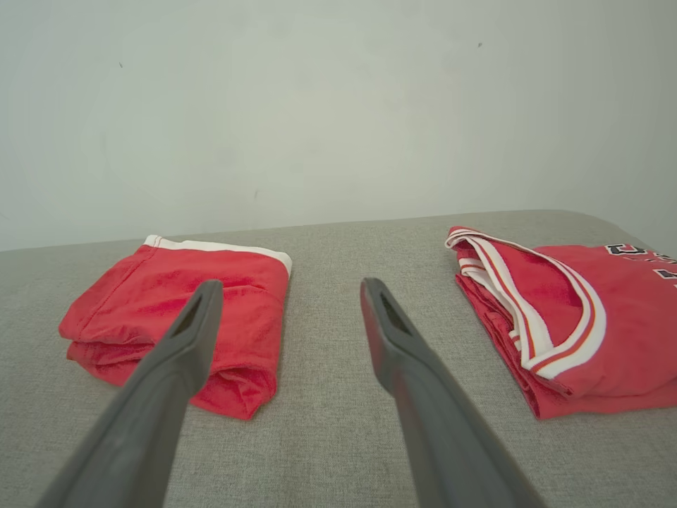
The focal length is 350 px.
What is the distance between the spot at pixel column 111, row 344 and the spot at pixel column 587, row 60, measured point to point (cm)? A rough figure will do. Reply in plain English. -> The actual distance between the spot at pixel column 111, row 344 and the spot at pixel column 587, row 60 is close to 74 cm.
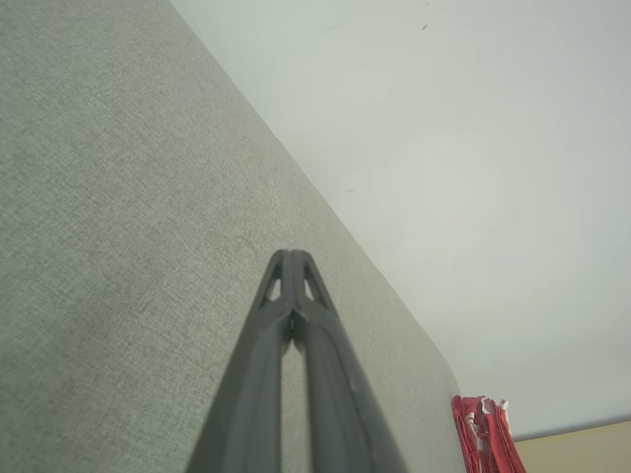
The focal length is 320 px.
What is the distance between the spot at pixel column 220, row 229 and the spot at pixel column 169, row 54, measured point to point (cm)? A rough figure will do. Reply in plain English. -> The actual distance between the spot at pixel column 220, row 229 and the spot at pixel column 169, row 54 is close to 18 cm.
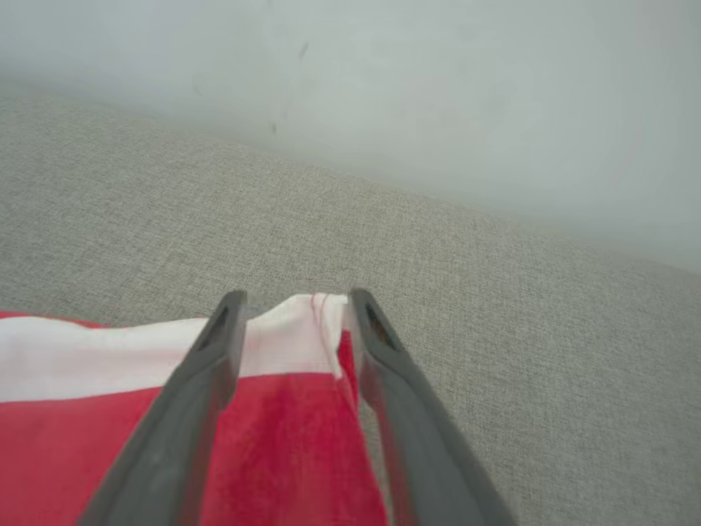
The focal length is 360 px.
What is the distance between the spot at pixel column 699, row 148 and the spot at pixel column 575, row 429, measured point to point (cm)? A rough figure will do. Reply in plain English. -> The actual distance between the spot at pixel column 699, row 148 and the spot at pixel column 575, row 429 is close to 32 cm.
